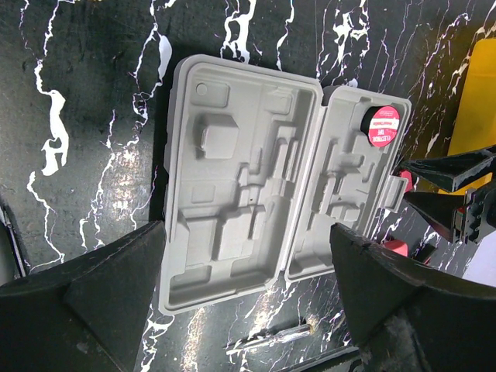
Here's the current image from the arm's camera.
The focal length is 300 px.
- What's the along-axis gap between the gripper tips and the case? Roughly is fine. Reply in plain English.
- Around 104 mm to go.
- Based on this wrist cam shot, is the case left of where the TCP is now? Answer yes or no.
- no
